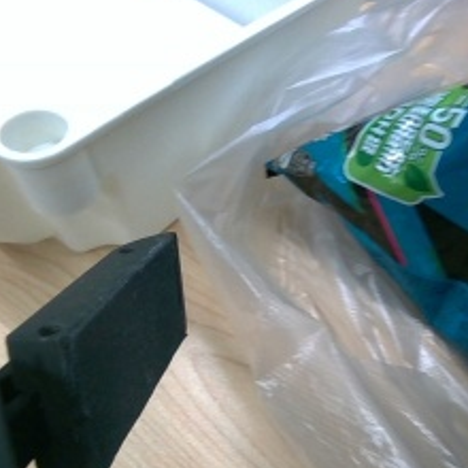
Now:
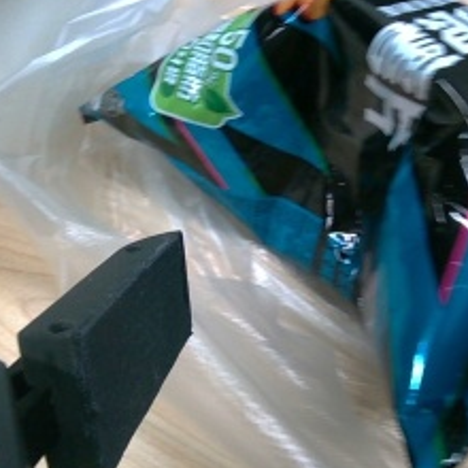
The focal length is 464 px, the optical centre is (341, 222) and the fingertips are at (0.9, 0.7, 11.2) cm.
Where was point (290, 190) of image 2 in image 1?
out of view
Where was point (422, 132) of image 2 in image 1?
out of view
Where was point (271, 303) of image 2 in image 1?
[440, 398]
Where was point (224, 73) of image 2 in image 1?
[433, 151]
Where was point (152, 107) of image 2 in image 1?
[344, 174]
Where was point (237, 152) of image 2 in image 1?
[427, 231]
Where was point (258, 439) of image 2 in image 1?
out of view
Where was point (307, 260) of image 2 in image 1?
out of view
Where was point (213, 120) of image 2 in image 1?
[410, 197]
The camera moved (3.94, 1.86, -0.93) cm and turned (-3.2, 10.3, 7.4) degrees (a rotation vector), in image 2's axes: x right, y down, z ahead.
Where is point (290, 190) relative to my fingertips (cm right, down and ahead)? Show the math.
Same point in image 1: out of view, so can't triangulate
Estimated depth ≈ 18.4 cm
Right of the camera = (x − centre x) × depth ÷ focal length = (290 − 341) × 18.4 ÷ 464 = -2.0 cm
Down from the camera = (y − centre y) × depth ÷ focal length = (190 − 222) × 18.4 ÷ 464 = -1.3 cm
From the fingertips = (right, down, depth) − fingertips = (-2.0, -1.3, 18.4) − (0.9, 0.7, 11.2) = (-2.9, -2.0, 7.2) cm
Is that point where the fingertips would close? no
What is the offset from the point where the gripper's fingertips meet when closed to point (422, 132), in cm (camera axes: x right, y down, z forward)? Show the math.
Same point in image 1: out of view, so can't triangulate
Estimated depth ≈ 12.5 cm
Right of the camera = (x − centre x) × depth ÷ focal length = (422 − 341) × 12.5 ÷ 464 = 2.2 cm
Down from the camera = (y − centre y) × depth ÷ focal length = (132 − 222) × 12.5 ÷ 464 = -2.4 cm
From the fingertips = (right, down, depth) − fingertips = (2.2, -2.4, 12.5) − (0.9, 0.7, 11.2) = (1.3, -3.1, 1.3) cm
Is that point where the fingertips would close? no
